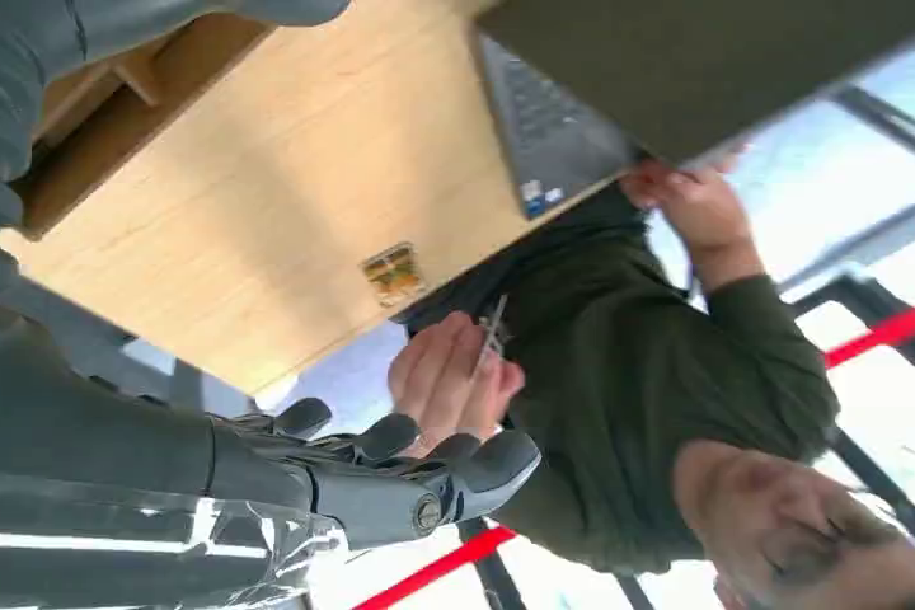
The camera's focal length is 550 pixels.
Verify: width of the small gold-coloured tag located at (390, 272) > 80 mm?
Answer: no
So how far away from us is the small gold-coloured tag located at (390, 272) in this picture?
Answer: 0.611 m.
